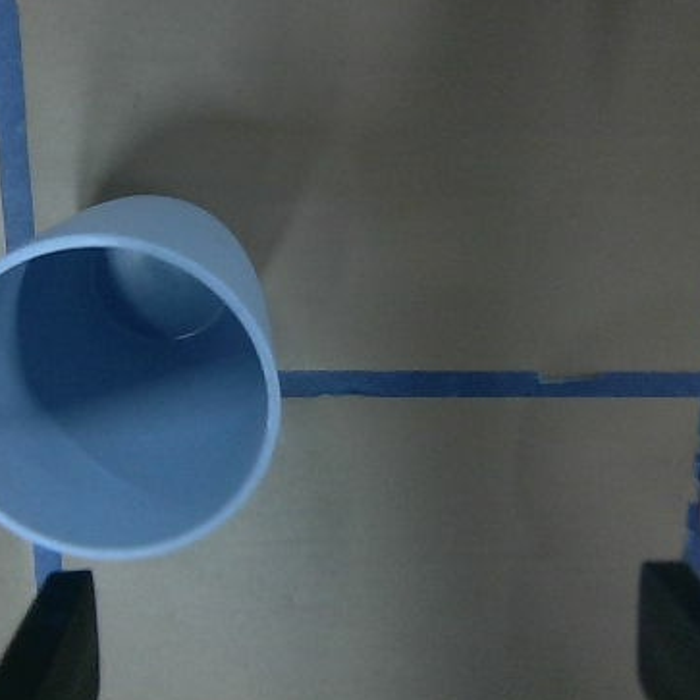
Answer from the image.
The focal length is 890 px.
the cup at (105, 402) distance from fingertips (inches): 5
